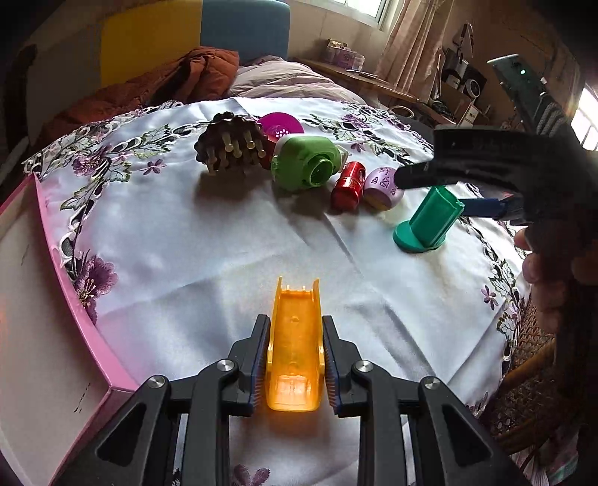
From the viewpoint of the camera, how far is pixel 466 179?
9.4cm

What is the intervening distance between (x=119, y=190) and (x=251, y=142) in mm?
130

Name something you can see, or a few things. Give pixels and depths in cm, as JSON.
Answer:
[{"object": "white embroidered tablecloth", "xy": [209, 239], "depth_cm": 15.2}]

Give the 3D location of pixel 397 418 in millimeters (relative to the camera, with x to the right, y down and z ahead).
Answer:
(29, 43, 48)

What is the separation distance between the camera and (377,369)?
0.237 feet

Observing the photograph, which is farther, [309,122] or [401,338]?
[309,122]

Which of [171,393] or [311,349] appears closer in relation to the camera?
[171,393]

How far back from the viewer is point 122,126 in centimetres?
23.5

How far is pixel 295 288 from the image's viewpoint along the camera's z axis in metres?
0.143

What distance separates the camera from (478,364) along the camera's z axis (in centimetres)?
12.9

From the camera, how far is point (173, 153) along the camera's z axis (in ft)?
0.667

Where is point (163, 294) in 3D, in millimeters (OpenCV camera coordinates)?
(-77, 20, 120)

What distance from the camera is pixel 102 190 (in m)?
0.153

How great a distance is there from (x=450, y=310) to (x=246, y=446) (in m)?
0.177

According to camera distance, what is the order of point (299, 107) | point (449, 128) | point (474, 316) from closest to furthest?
1. point (449, 128)
2. point (474, 316)
3. point (299, 107)

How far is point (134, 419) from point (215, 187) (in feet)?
0.594

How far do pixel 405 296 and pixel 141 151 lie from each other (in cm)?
30.3

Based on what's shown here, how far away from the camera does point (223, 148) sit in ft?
0.527
